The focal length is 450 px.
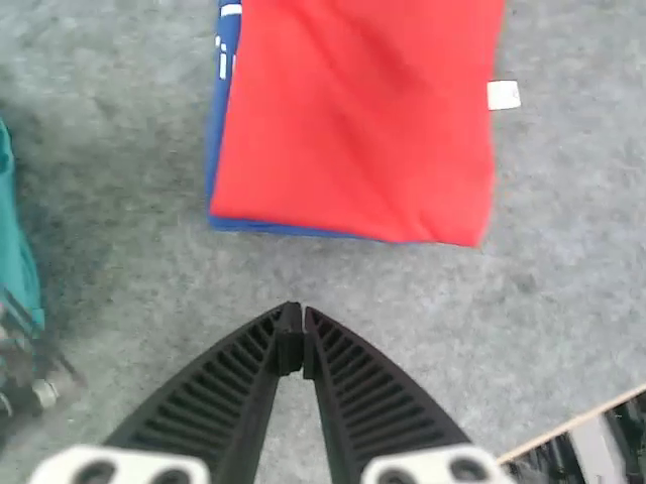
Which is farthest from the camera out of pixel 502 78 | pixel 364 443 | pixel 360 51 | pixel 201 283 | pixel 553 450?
pixel 553 450

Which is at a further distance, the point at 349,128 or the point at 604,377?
the point at 604,377

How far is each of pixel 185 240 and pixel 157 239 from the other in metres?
0.014

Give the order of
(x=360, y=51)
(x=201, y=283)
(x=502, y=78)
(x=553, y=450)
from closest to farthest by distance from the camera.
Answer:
(x=360, y=51)
(x=201, y=283)
(x=502, y=78)
(x=553, y=450)

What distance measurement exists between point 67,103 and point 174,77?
57 mm

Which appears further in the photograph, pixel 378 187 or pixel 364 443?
pixel 378 187

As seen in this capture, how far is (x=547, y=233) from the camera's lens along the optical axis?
297 millimetres

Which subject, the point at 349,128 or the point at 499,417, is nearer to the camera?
the point at 349,128

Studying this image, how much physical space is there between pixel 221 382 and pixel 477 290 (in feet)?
0.742

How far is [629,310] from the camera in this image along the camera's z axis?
1.019ft

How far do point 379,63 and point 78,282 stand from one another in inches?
7.75

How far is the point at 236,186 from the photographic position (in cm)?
22.4

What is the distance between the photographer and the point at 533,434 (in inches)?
11.93

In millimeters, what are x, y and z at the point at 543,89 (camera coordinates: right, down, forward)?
(134, -98, 292)

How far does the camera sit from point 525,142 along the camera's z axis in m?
0.292

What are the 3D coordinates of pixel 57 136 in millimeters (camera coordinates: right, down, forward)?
(-146, -56, 241)

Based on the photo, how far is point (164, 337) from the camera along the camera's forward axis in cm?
25.7

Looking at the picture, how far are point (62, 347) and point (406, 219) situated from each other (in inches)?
7.78

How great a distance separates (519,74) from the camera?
0.288 meters

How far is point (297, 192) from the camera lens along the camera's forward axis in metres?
0.229

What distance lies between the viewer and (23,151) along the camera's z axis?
0.783ft

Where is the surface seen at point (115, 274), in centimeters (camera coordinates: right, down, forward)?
(-11.9, 1.8, 25.0)

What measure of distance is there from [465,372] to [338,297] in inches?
3.84
